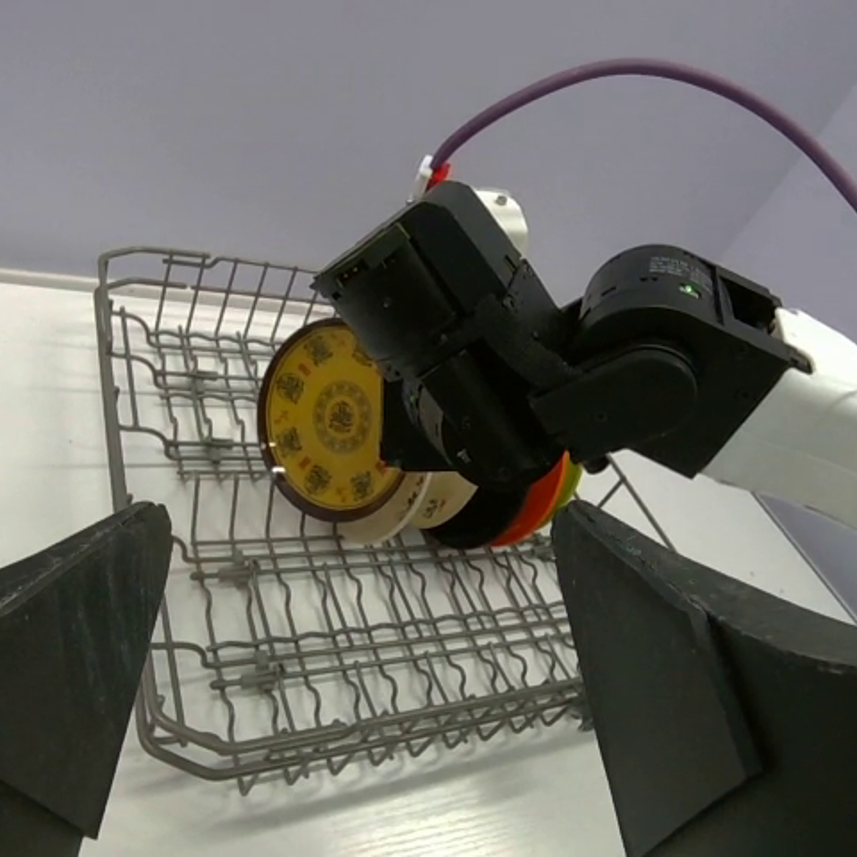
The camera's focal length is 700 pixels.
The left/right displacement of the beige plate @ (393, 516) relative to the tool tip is 1.0 centimetres right.
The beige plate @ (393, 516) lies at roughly 51.2 centimetres from the camera.
